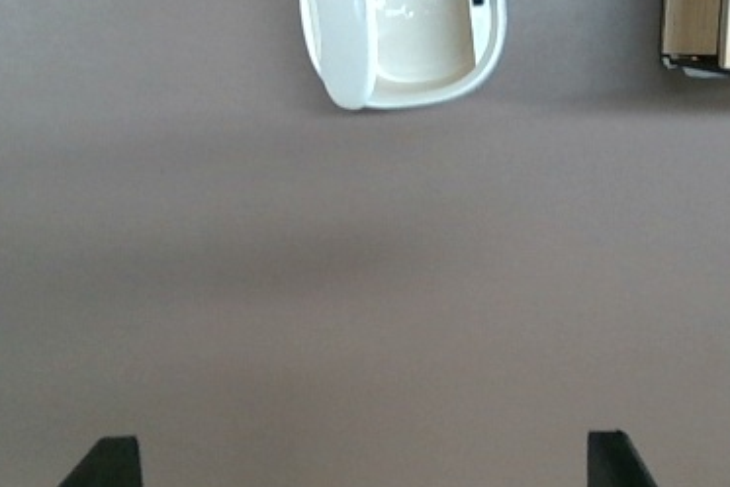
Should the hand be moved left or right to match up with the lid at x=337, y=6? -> The lid at x=337, y=6? left.
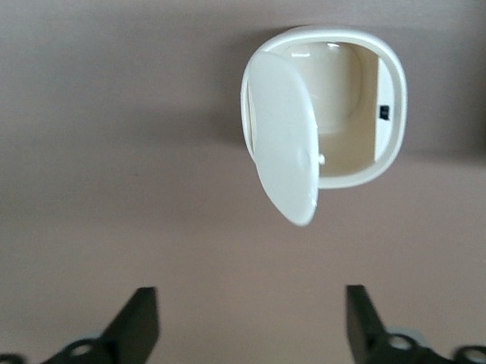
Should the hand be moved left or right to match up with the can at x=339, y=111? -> The can at x=339, y=111? right.
